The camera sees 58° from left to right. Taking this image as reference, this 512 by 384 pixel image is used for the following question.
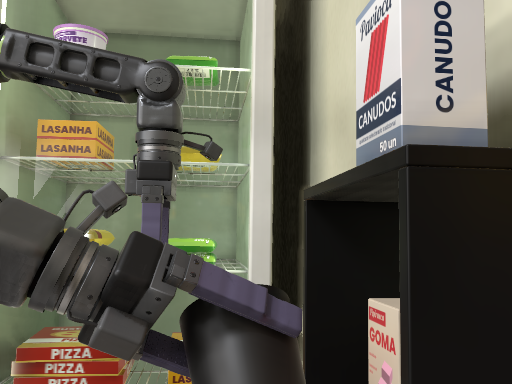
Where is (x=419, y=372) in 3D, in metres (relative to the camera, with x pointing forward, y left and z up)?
(0.296, -0.104, -0.115)

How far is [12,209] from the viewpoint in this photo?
35.9cm

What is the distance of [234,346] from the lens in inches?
14.37

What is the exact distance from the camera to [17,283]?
342mm

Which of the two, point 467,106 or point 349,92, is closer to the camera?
point 467,106

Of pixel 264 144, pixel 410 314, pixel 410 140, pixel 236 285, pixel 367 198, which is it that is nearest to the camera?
pixel 410 314

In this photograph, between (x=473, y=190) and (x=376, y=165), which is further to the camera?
(x=376, y=165)

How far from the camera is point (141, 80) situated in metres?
0.657

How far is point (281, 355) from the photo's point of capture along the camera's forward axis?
369 millimetres

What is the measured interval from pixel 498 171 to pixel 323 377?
0.386m

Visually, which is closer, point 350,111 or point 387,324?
point 387,324

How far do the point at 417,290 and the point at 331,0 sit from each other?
3.107 feet

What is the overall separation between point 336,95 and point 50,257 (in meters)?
0.805

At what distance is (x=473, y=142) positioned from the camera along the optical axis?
0.353 metres

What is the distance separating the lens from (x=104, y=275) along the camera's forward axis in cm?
35.8

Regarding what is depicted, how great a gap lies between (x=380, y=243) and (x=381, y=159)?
0.959 ft

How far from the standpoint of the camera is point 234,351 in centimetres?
36.3

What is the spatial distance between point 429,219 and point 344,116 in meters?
0.685

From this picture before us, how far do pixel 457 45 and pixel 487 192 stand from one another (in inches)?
4.80

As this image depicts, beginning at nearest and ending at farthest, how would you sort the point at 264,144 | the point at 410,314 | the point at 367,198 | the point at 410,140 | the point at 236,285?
1. the point at 410,314
2. the point at 410,140
3. the point at 236,285
4. the point at 367,198
5. the point at 264,144

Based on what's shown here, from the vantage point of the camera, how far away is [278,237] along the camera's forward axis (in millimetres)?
1787

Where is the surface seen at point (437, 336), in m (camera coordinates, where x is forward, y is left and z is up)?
(0.300, -0.117, -0.093)

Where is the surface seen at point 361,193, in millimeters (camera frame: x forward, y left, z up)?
(512, -116, -2)
